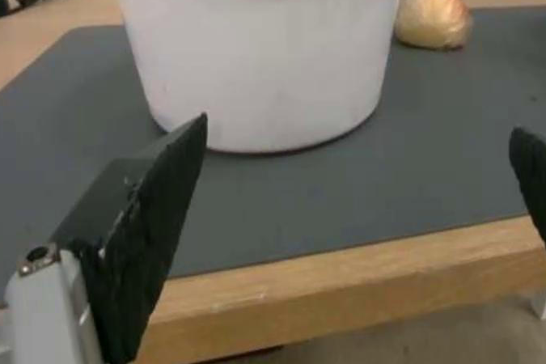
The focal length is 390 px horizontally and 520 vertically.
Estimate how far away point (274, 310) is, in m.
0.19
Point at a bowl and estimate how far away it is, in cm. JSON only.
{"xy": [259, 30], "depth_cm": 22.8}
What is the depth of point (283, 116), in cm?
26.4
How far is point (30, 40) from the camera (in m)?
0.46
